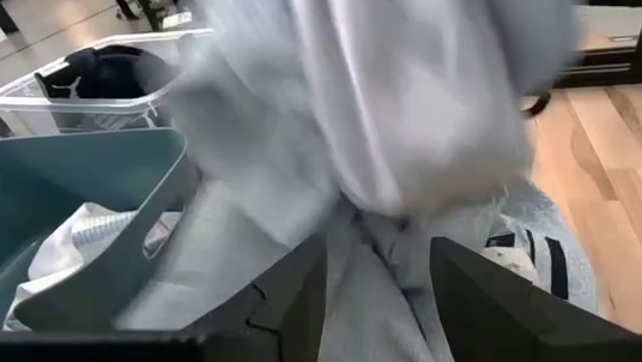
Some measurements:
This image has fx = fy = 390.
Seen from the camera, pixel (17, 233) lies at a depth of 444 mm.
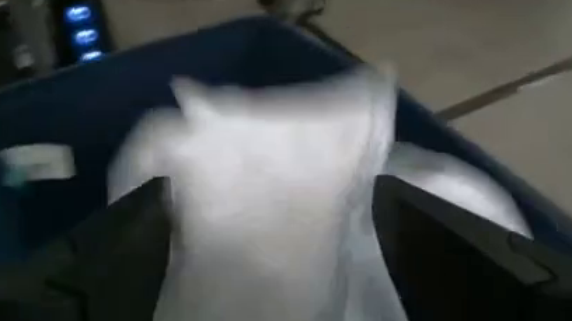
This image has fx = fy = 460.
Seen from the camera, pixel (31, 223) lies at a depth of 366 mm.
